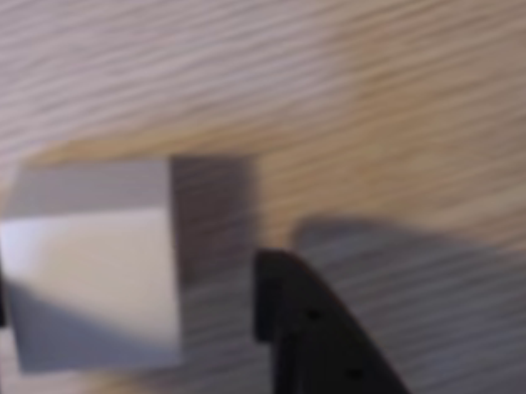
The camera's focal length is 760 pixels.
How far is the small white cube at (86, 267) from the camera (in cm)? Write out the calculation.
Actual size ≈ 2.7 cm
Edge pixels: (2, 272), (175, 262)
Size in pixels = sqrt((175 - 2)^2 + (272 - 262)^2) = 173 px
Depth = focal length * actual size / size in pixels = 760 * 2.7 / 173 = 11.9 cm
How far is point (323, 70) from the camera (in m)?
0.148
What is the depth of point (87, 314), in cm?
11.7
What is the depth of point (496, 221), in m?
0.148
